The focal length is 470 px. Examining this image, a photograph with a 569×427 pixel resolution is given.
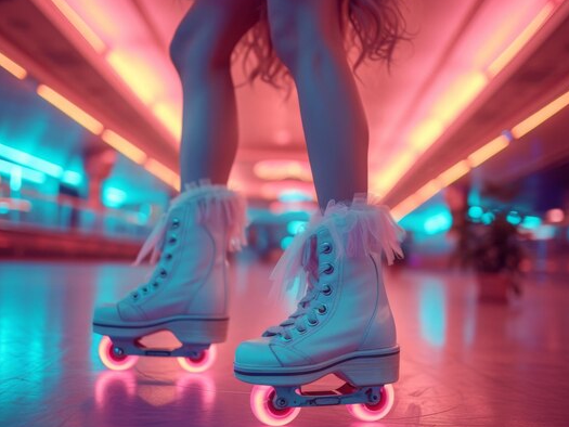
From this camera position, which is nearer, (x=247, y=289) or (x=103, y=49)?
(x=247, y=289)

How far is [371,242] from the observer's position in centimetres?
74

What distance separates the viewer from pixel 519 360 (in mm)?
1176

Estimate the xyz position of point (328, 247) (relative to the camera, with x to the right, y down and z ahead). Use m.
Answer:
(0.07, 0.05, 0.72)

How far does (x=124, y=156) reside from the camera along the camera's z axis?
39.0ft

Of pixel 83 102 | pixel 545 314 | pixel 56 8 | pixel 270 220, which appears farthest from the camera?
pixel 270 220

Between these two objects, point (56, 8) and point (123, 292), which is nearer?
point (123, 292)

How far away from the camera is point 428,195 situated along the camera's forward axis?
13758 mm

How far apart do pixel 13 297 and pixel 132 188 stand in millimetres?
16589

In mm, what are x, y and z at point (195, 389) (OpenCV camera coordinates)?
(-143, 283, 751)

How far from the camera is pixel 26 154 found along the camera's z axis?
1298 cm

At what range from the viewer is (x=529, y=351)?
132cm

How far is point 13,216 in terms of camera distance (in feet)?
28.5

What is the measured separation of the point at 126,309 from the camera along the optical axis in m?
0.85

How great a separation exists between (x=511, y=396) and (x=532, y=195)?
31.4ft

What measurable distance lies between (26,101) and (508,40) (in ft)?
22.8

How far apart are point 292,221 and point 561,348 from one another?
103 feet

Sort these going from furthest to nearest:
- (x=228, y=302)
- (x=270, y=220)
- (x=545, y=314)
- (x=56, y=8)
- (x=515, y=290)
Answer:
(x=270, y=220)
(x=56, y=8)
(x=515, y=290)
(x=545, y=314)
(x=228, y=302)

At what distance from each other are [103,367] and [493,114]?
6286 mm

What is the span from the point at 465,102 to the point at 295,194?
1219 centimetres

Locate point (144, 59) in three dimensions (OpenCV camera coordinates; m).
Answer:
(-1.66, -1.83, 5.52)

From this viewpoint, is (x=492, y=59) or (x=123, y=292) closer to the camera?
(x=123, y=292)

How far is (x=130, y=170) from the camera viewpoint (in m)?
13.9
